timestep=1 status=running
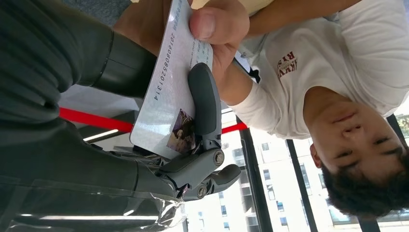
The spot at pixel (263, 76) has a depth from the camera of 73.1 cm.
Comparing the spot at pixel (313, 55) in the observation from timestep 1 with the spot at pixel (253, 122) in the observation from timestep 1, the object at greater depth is the spot at pixel (253, 122) in the observation from timestep 1.
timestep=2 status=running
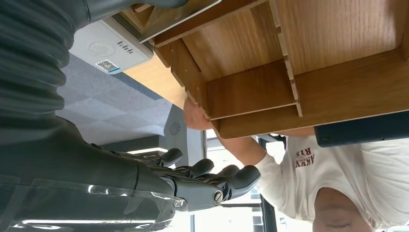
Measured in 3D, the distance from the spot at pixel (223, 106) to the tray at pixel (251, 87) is 3.9 cm.
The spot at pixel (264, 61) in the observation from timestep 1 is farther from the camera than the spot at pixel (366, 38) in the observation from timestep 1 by 26.6 cm.
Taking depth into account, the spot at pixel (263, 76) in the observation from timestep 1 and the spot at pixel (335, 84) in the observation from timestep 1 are 22.5 cm apart.
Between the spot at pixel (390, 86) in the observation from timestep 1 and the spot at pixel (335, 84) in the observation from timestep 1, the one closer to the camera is the spot at pixel (390, 86) in the observation from timestep 1.
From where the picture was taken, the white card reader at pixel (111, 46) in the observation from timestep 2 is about 25.6 cm away.
